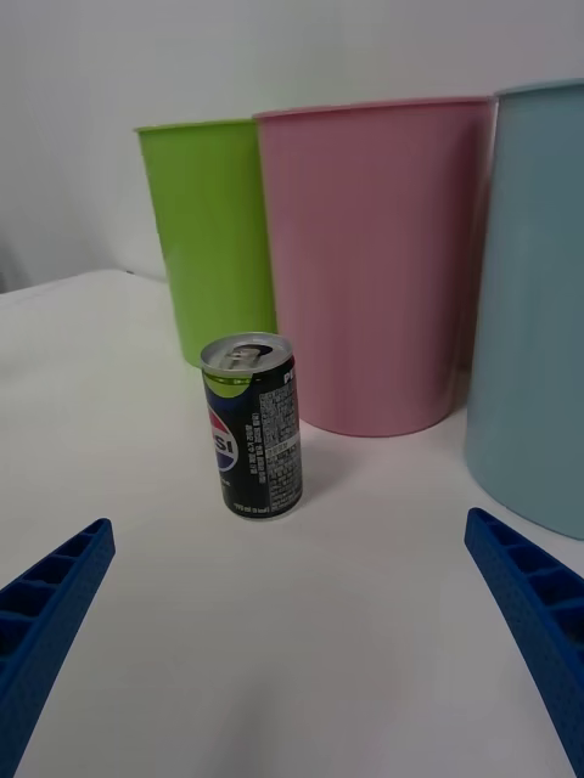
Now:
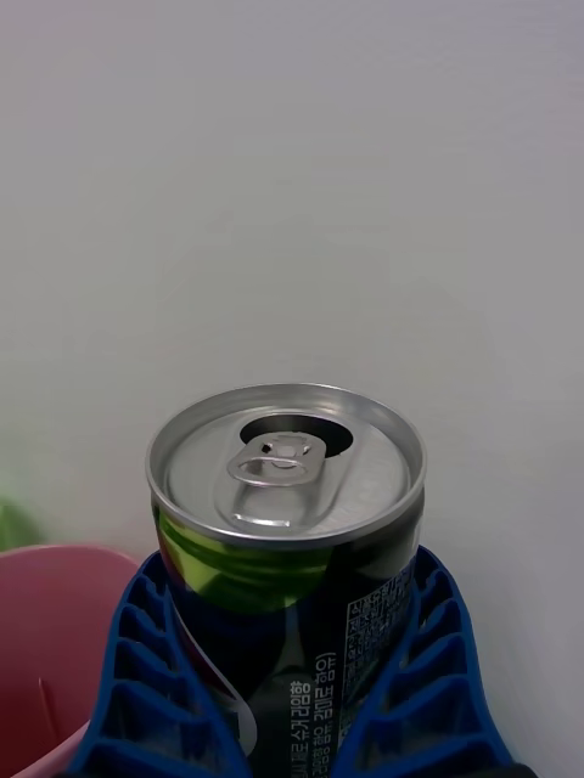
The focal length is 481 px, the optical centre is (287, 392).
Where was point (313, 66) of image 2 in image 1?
out of view
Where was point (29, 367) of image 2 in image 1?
out of view
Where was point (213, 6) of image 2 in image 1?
out of view
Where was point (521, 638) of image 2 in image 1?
out of view
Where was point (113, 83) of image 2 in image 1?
out of view
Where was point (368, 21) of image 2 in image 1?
out of view
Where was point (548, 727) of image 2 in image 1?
out of view
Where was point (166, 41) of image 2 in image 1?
out of view
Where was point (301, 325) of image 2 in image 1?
out of view
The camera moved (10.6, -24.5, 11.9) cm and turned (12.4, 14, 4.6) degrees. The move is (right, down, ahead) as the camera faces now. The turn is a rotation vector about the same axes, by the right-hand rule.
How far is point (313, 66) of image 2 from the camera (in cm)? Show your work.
Match in image 1: out of view, so can't triangulate
Depth ≈ 18.4 cm
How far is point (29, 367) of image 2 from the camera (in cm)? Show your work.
Match in image 1: out of view, so can't triangulate
Depth ≈ 32.5 cm
